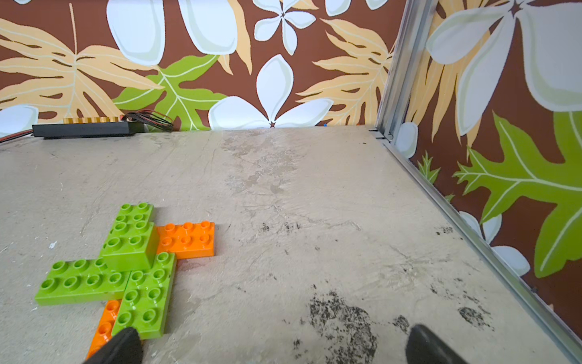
Operator: Give me the depth of pixel (324, 190).
Robot: 34.3 cm
Operator: Which has the lower depth value, pixel (458, 70) or pixel (1, 345)?
Robot: Pixel (1, 345)
Operator: In this picture, how far from the camera is pixel (129, 235)?
Robot: 21.2 cm
Operator: Quick sanity check: pixel (409, 5) more than 100 cm out from the camera?
Robot: No
Operator: Verify: pixel (30, 67) has smaller depth from the camera than pixel (491, 343).
Robot: No
